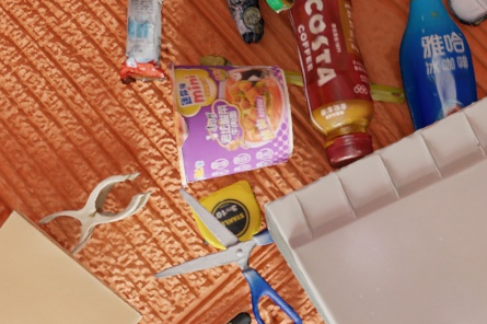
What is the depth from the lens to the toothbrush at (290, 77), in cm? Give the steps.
Edge pixels: (200, 60), (405, 97)
Real size parallel to the image plane ≈ 19.0 cm
Apparent size = √((405 - 200)² + (97 - 60)²) = 208 px
Focal length ≈ 1000 px
Depth = focal length × real size / apparent size = 1000 × 19.0 / 208 = 91.3 cm
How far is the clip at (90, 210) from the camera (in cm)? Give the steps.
Edge pixels: (73, 247), (152, 192)
Real size parallel to the image plane ≈ 8.6 cm
Apparent size = √((152 - 73)² + (247 - 192)²) = 96 px
Depth = focal length × real size / apparent size = 1000 × 8.6 / 96 = 89.6 cm
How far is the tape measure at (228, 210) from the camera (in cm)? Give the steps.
Edge pixels: (196, 230), (259, 205)
Real size parallel to the image plane ≈ 6.0 cm
Apparent size = √((259 - 196)² + (230 - 205)²) = 68 px
Depth = focal length × real size / apparent size = 1000 × 6.0 / 68 = 88.2 cm
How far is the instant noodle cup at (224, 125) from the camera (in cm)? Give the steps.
Edge pixels: (177, 126), (292, 127)
Real size parallel to the image plane ≈ 9.9 cm
Apparent size = √((292 - 177)² + (127 - 126)²) = 115 px
Depth = focal length × real size / apparent size = 1000 × 9.9 / 115 = 86.1 cm
